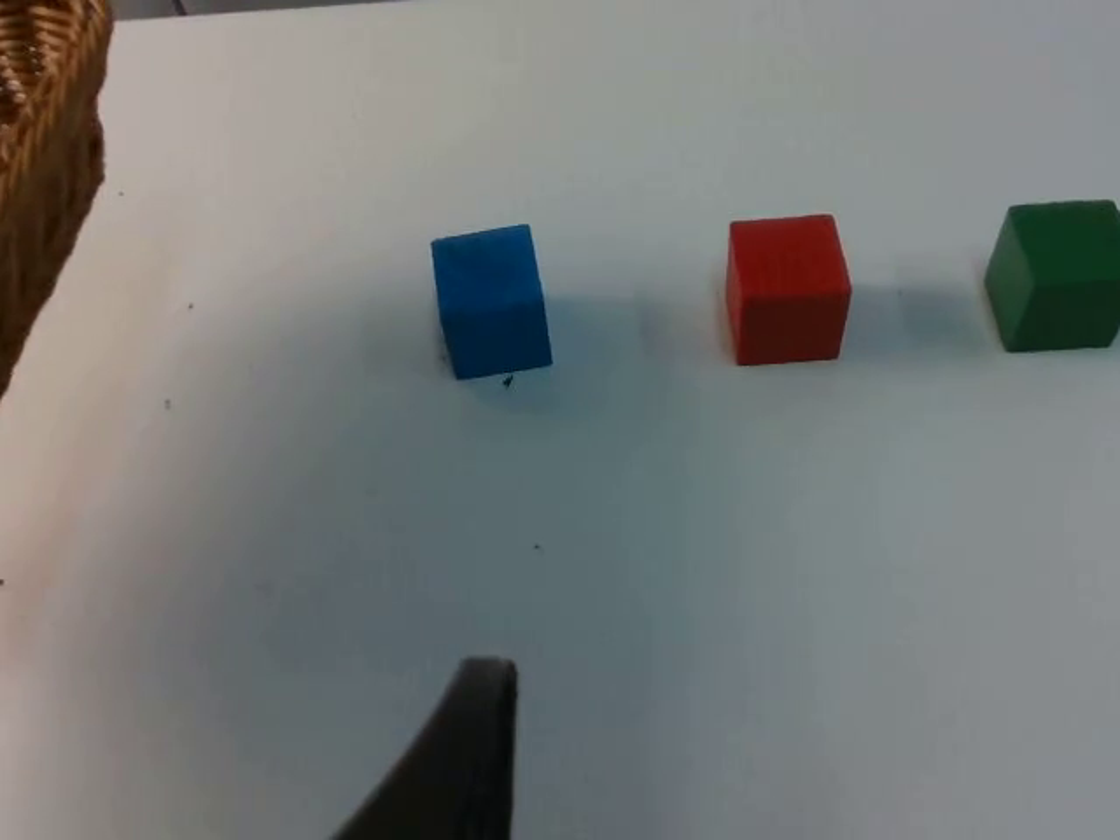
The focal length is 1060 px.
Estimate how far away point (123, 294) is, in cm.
56.8
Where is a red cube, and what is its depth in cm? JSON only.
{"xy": [786, 287], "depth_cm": 47.4}
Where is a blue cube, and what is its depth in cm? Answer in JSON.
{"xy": [492, 298], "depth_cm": 48.7}
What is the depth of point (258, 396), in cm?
52.4
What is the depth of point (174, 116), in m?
0.65
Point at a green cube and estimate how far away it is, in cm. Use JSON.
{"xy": [1054, 277], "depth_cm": 46.4}
